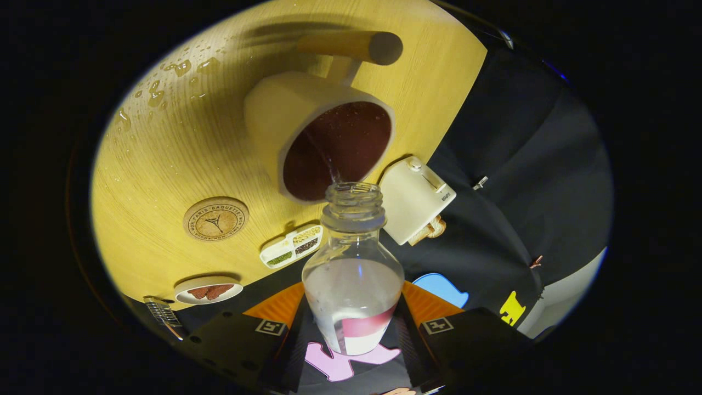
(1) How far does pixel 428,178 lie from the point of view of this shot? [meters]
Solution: About 0.390 meters.
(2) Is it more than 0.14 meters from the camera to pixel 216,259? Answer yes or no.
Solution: Yes.
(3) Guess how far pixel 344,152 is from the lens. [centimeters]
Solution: About 12.7 centimeters.
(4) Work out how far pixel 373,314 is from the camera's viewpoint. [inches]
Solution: About 3.3 inches.
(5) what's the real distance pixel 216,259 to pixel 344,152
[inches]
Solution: About 11.1 inches.
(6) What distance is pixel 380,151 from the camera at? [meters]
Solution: About 0.116 meters.
